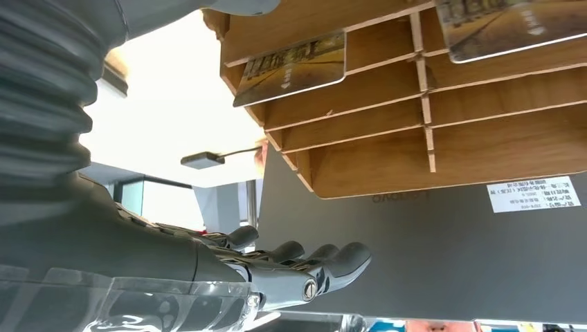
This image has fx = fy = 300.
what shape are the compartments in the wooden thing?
long and rectangular
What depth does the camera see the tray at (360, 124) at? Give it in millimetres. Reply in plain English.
The distance from the camera to the tray at (360, 124) is 212 millimeters.
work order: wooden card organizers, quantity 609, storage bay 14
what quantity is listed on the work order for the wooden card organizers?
the work order lists a quantity of 609.
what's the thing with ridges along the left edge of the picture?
part of a grey robot hand
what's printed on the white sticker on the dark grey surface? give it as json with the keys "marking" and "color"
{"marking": "lines of printed text", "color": "black"}
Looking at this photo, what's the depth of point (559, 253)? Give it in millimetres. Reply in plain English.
The z-distance from the camera to point (559, 253) is 255 millimeters.
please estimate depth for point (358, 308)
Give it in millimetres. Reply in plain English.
The depth of point (358, 308) is 302 millimeters.
